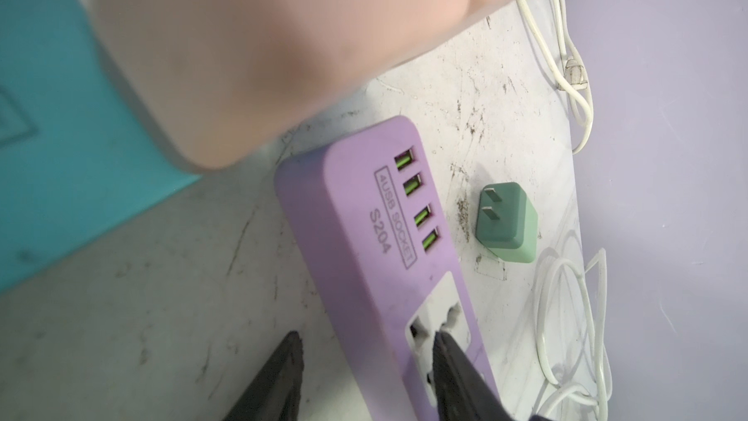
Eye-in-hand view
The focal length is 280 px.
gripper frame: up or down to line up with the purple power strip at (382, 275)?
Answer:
up
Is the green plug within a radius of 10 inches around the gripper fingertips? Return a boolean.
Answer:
true
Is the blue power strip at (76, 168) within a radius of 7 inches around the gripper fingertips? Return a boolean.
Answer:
true
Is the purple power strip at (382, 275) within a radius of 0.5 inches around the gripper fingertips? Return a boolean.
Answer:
false
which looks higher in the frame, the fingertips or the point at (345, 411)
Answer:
the fingertips
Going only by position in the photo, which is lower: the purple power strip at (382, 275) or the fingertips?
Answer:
the fingertips
